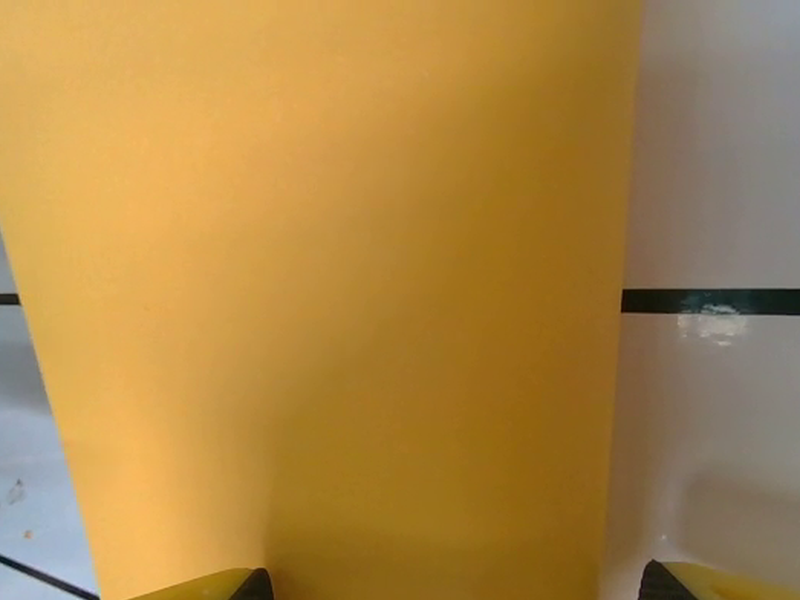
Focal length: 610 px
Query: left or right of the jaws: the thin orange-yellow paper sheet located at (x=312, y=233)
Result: left
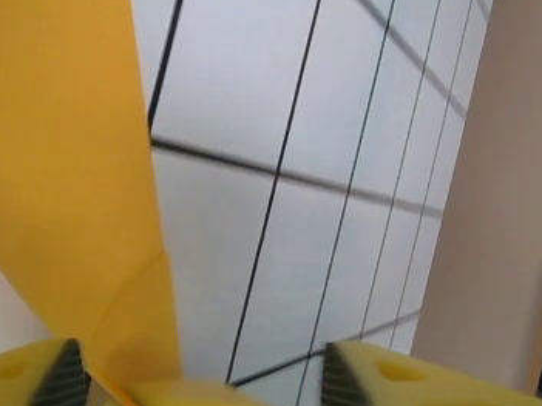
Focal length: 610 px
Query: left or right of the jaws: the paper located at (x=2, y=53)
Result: left
